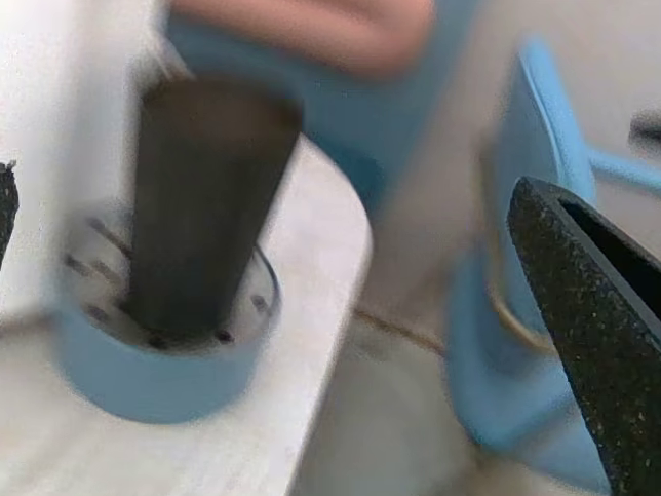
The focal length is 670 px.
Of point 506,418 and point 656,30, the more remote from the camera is point 656,30.
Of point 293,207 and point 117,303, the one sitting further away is point 293,207.
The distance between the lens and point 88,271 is thirty-five centimetres.
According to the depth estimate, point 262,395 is forty centimetres from the camera.
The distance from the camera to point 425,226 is one hundred fifty-three centimetres.
